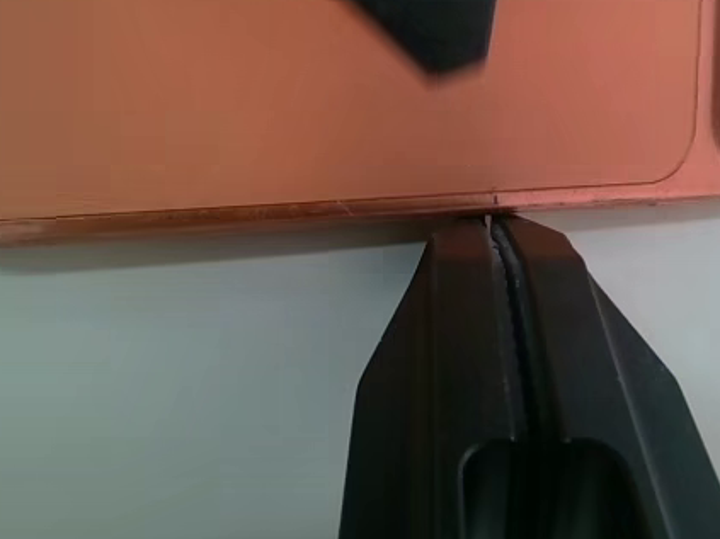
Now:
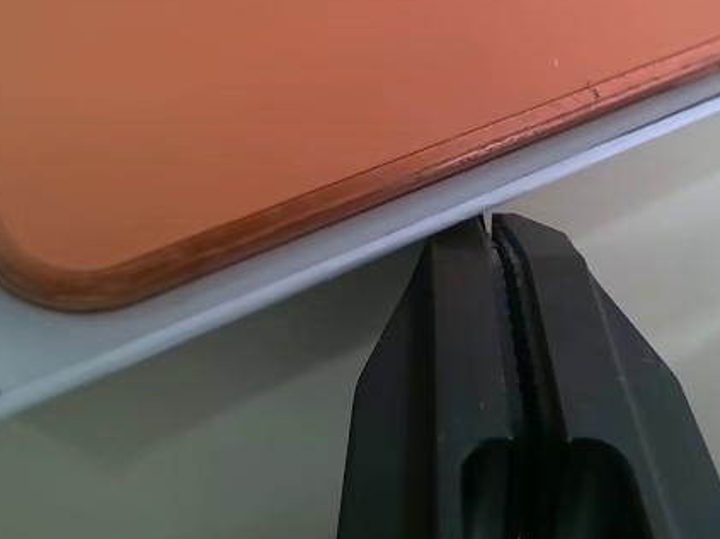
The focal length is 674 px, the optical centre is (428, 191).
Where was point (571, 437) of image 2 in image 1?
on the gripper
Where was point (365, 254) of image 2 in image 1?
moved
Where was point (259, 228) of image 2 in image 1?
moved
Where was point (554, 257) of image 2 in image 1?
on the gripper
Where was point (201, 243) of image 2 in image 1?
moved
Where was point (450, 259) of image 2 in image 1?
on the gripper
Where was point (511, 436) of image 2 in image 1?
on the gripper
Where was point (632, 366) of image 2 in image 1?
on the gripper
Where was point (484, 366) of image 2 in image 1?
on the gripper
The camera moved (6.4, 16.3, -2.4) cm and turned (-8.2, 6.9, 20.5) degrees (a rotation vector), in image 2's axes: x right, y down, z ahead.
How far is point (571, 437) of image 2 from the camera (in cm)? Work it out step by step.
Match in image 1: it moves with the camera, so can't triangulate
Depth ≈ 5.7 cm
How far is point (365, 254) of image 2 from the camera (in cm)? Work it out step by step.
Match in image 1: it moved, so can't triangulate
Depth ≈ 8.0 cm
